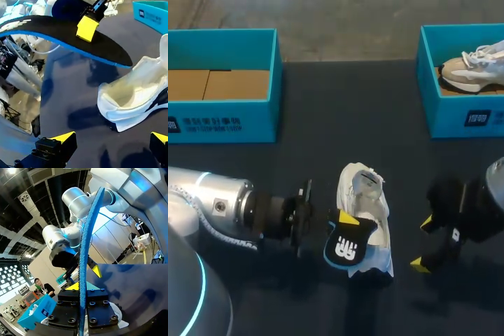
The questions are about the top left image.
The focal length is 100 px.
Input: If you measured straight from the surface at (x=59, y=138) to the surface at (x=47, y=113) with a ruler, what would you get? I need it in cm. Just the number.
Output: 29.5
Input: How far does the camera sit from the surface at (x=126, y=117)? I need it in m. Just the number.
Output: 0.166
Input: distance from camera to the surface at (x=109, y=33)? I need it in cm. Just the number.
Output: 51.9
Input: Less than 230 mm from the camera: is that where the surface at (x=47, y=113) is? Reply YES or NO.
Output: NO
